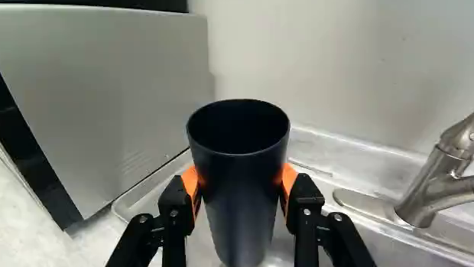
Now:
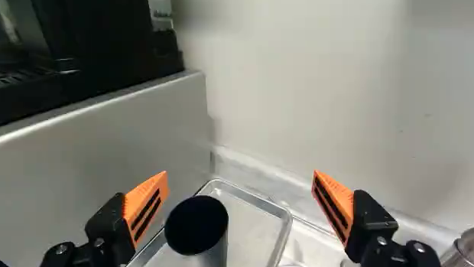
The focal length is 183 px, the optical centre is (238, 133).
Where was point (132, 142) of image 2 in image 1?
[143, 57]
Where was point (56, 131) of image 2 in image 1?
[84, 17]
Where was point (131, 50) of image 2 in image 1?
out of view
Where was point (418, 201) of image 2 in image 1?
[402, 129]
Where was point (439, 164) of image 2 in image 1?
[417, 86]
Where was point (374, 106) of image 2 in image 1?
[358, 38]
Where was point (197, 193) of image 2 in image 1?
hidden
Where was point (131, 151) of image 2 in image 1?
[142, 66]
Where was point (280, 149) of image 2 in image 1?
[276, 96]
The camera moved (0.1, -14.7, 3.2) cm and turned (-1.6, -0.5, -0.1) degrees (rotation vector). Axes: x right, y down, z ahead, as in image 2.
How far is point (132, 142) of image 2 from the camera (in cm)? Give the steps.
In image 1: (143, 57)
Lens distortion: small
Without the rotation = (143, 57) rotated by (1.6, 0.5, 0.1) degrees = (144, 51)
Parallax in y = 51 - 142 = -91 px
Pixels from centre = 51 - 133 = -82 px
Depth = (focal length × move down - pixels from centre × move ahead) / parallax = (183 × (-14.7) - (-82) × 3.2) / (-91) = (-2690.1 - (-262.4)) / (-91) = -2427.7 / (-91) = 26.7 cm
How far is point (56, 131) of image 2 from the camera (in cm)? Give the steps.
In image 1: (84, 17)
Lens distortion: small
Without the rotation = (84, 17) rotated by (1.6, 0.5, 0.1) degrees = (84, 10)
Parallax in y = 10 - 131 = -121 px
Pixels from centre = 10 - 133 = -123 px
Depth = (focal length × move down - pixels from centre × move ahead) / parallax = (183 × (-14.7) - (-123) × 3.2) / (-121) = (-2690.1 - (-393.6)) / (-121) = -2296.5 / (-121) = 19.0 cm
